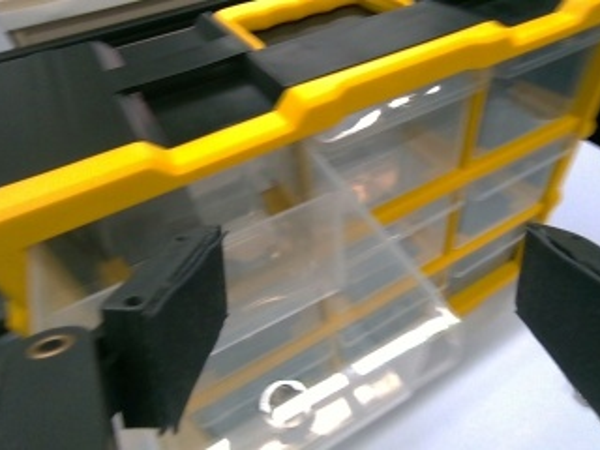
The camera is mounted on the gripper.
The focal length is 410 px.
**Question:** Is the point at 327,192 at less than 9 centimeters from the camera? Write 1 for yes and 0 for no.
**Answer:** 0

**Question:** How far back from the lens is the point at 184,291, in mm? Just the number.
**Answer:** 79

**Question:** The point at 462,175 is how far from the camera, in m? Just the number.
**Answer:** 0.277

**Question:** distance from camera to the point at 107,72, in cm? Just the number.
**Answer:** 21.7

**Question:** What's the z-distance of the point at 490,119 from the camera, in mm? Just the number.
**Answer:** 259

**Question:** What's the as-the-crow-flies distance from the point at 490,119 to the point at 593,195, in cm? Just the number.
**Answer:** 39.2

